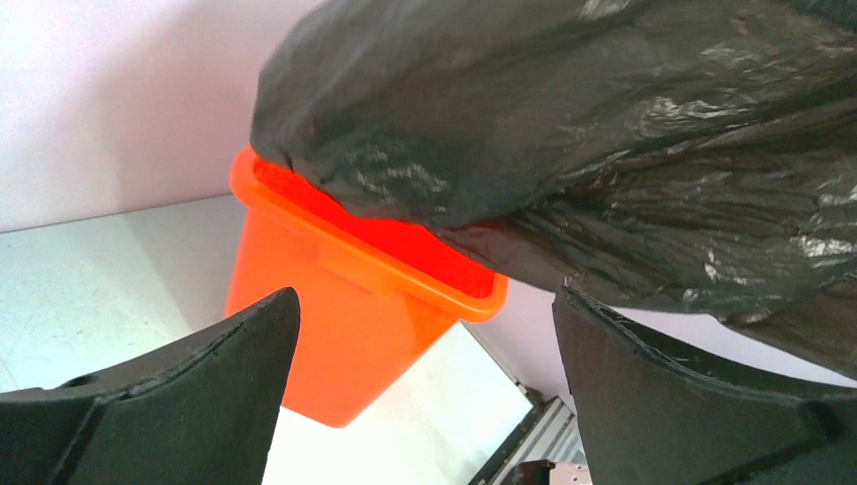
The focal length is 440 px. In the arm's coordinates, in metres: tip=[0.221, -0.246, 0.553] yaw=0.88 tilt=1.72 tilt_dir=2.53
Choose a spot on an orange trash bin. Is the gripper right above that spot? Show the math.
Orange trash bin: at (385, 285)
Going straight down, the gripper lands: below the image
Offset right in the image: about 0.051 m
Offset up in the image: about 0.188 m
Image right, in the arm's axes = (cos(yaw), sin(yaw)) = (cos(0.88), sin(0.88)) = (0.637, 0.771)
Image up, in the arm's axes = (-sin(yaw), cos(yaw)) = (-0.771, 0.637)
Move = offset right * image right + offset up * image up = 0.051 * (0.637, 0.771) + 0.188 * (-0.771, 0.637) = (-0.112, 0.159) m
Goal = tip + move = (0.221, -0.246) + (-0.112, 0.159) = (0.109, -0.087) m
Length of the move = sqrt((-0.112)^2 + 0.159^2) = 0.194 m
Lined up (within 0.02 m)? 0.194 >= 0.02, so no
